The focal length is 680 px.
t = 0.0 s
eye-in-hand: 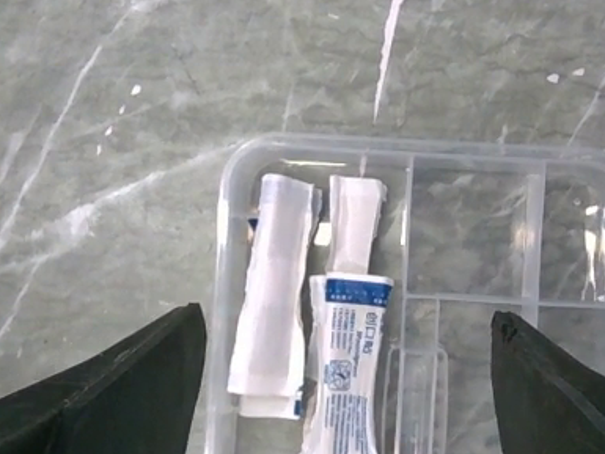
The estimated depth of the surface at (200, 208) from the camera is 289mm.
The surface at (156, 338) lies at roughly 125mm from the camera.
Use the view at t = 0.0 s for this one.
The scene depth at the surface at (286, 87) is 287mm.
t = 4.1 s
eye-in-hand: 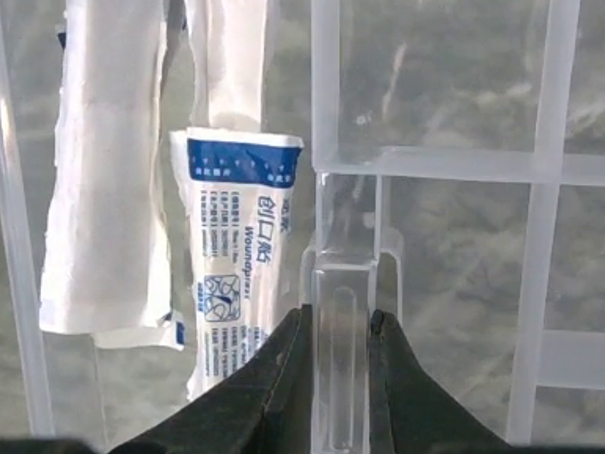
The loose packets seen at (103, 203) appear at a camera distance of 158mm.
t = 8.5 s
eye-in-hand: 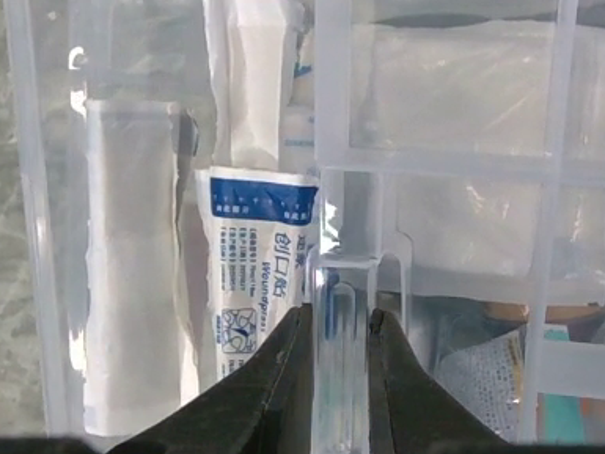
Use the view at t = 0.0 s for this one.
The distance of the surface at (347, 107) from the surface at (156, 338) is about 179mm.
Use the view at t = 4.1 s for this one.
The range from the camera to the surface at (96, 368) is 268mm.
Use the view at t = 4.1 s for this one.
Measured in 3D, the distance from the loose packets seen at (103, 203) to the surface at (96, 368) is 129mm.
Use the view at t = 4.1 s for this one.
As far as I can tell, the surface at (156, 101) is 161mm from the camera.
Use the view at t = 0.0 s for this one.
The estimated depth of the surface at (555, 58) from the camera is 272mm.
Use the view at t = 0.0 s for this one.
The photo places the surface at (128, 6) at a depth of 299mm.
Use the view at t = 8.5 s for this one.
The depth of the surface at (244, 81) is 158mm.
